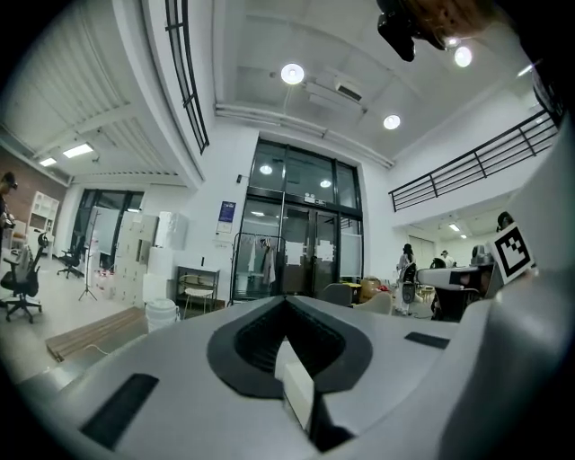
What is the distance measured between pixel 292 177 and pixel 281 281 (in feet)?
8.83

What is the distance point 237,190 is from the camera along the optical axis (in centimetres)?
279.8

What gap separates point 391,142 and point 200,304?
711.8cm

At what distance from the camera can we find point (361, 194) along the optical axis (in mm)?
3926

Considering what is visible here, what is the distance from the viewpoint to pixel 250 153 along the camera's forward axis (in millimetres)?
3064

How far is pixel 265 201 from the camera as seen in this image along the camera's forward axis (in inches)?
125.61

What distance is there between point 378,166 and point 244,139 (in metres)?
4.77

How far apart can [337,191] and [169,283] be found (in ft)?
14.71

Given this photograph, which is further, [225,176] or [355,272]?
[355,272]

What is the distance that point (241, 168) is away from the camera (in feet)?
9.60

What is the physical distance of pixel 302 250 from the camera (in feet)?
10.55

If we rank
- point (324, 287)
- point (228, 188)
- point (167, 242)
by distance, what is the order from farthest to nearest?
point (324, 287) → point (228, 188) → point (167, 242)

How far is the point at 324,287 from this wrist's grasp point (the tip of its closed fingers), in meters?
3.50

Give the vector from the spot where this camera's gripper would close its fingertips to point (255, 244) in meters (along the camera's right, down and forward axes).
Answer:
(-0.566, 0.219, 2.478)

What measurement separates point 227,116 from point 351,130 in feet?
12.54

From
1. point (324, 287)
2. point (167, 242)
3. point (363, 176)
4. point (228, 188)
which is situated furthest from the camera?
point (363, 176)

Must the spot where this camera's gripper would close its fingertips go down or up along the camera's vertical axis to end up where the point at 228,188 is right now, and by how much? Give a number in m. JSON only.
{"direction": "up", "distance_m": 0.981}

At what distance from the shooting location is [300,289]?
9.916 ft

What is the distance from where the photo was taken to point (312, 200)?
135.57 inches

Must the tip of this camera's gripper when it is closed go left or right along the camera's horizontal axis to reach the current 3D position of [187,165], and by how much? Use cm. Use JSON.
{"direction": "left", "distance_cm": 164.7}

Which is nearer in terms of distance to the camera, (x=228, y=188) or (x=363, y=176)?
(x=228, y=188)

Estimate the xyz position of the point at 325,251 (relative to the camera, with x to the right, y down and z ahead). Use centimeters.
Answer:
(106.1, 52.3, 337.8)

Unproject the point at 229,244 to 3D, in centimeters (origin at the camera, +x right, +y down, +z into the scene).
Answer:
(-107.1, 27.5, 253.7)

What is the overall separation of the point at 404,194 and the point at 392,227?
3.868ft

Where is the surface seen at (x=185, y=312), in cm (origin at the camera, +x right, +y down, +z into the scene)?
(-154.5, 127.7, 165.4)

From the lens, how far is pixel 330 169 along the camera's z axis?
4.03 metres

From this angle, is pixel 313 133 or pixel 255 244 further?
pixel 313 133
